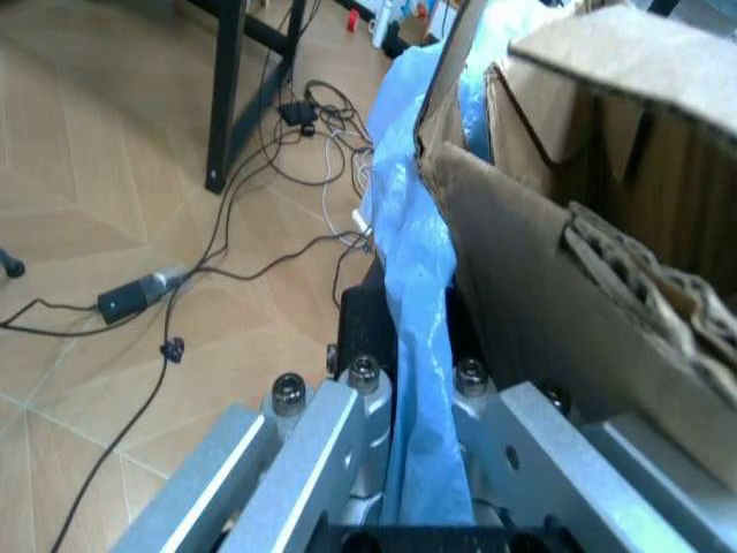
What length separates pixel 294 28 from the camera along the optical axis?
154.6 cm

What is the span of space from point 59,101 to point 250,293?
0.770 metres

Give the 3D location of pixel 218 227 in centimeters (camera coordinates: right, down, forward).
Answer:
(-44.6, -12.7, 113.4)

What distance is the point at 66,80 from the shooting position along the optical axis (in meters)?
1.201

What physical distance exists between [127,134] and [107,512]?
0.879m

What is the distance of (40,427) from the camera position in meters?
0.723

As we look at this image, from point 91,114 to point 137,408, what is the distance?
0.796m

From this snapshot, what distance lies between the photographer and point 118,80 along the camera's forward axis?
129.1 cm

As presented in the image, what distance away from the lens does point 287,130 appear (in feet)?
4.955

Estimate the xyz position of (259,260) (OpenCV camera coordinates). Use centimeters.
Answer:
(-31.7, -5.1, 113.0)

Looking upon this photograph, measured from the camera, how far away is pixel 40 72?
117.9cm

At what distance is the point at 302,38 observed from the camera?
1.967 meters

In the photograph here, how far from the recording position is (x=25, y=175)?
0.981 meters

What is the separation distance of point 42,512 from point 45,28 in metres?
1.264

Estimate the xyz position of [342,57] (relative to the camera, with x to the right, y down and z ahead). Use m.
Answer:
(-0.119, -0.930, 2.034)

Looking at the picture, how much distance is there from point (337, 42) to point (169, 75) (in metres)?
1.022

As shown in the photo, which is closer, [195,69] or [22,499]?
[22,499]

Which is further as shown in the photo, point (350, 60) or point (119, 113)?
point (350, 60)

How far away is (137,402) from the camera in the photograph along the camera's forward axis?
80.9cm

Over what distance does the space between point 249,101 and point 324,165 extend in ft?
1.175

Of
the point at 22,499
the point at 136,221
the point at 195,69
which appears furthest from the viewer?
the point at 195,69

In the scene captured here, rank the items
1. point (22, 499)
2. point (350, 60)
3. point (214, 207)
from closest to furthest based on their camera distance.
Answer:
point (22, 499), point (214, 207), point (350, 60)

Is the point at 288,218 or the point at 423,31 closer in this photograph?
the point at 288,218
